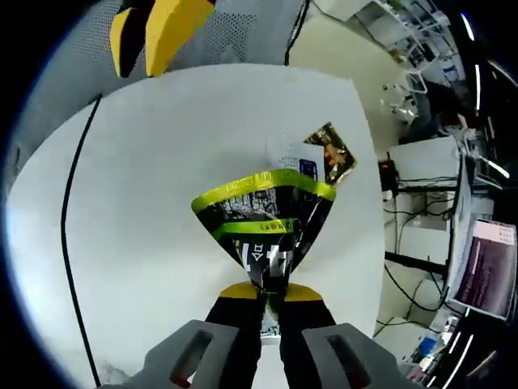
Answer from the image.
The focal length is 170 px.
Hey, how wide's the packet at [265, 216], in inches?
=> 2.8
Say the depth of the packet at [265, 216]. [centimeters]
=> 8.7
